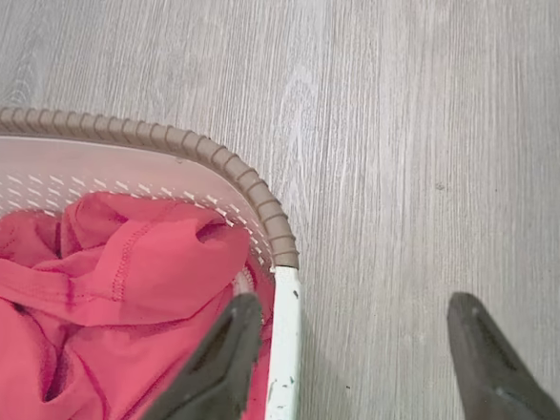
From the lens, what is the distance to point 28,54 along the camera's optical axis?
453 millimetres

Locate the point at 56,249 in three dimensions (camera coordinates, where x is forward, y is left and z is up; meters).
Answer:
(0.314, 0.137, -0.025)

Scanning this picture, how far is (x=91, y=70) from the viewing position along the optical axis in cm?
43.5

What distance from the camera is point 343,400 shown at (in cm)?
32.0

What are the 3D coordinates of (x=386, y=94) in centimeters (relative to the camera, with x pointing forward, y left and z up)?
(37.8, -8.7, 9.4)

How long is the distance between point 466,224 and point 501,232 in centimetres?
2.6

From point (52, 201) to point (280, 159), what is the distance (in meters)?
0.159

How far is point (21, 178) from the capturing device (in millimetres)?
281

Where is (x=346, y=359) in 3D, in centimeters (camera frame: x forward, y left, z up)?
(32.7, -4.8, -10.6)

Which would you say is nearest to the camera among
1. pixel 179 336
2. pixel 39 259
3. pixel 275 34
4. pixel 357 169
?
pixel 179 336

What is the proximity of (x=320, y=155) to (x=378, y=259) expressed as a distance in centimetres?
9.5

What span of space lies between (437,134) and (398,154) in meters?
0.035

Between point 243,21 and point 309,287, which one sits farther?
point 243,21

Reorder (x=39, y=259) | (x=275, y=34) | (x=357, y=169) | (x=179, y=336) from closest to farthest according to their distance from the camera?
(x=179, y=336)
(x=39, y=259)
(x=357, y=169)
(x=275, y=34)

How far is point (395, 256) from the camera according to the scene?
13.42 inches

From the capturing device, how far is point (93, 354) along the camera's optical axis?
0.933 feet

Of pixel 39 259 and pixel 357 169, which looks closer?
pixel 39 259

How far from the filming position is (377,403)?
0.315 m

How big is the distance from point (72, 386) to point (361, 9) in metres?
0.353

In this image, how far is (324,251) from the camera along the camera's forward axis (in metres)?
0.351

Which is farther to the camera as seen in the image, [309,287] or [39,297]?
[309,287]

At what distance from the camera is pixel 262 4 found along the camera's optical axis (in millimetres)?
425

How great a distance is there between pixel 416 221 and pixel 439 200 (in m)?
0.024
